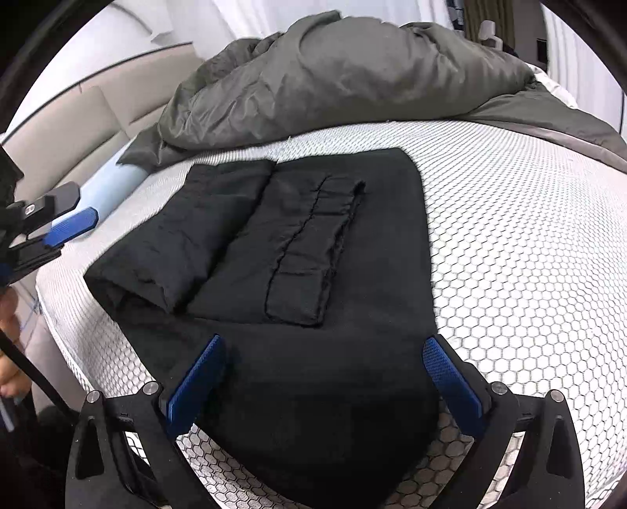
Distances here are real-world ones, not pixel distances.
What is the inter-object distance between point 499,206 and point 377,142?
23.0 centimetres

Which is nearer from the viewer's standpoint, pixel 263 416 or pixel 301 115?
pixel 263 416

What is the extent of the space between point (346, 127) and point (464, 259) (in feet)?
1.280

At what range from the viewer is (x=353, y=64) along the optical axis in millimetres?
328

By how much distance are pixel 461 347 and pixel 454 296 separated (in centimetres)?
3.8

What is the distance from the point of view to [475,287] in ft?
0.486

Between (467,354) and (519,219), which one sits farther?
(519,219)

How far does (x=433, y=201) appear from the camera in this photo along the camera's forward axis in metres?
0.215

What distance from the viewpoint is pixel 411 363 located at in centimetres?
12.0

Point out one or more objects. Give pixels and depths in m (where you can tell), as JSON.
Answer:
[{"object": "crumpled grey duvet", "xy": [353, 78], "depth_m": 0.346}, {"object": "beige headboard", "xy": [59, 149]}, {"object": "light blue bolster", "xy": [114, 184]}, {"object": "white honeycomb-patterned mattress", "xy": [529, 255]}]

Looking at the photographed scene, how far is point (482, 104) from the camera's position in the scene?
317mm

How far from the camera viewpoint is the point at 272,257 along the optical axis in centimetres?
17.9

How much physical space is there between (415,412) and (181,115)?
0.860 meters

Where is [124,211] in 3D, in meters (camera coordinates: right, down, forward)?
(-0.551, -0.163, 0.495)

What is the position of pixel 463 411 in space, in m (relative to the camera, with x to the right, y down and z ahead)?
(0.050, 0.050, 0.063)

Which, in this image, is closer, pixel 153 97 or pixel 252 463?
pixel 252 463

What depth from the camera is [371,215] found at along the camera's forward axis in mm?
200

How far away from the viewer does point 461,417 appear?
6.4 cm
